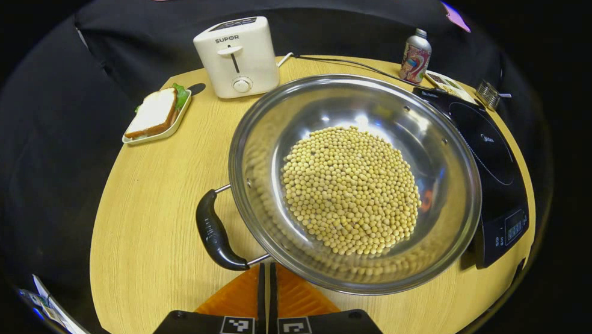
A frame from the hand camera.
Q1. Can the camera see the table right now?
A1. yes

Q2. How far apart, point to point, are the pot at pixel (355, 182) and the surface at (421, 156) in mm? A rough figure will do. Write numbers in words. Not visible? Then just say 'None'.
A2. one hundred nine millimetres

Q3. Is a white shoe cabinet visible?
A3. no

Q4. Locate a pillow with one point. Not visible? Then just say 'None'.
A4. None

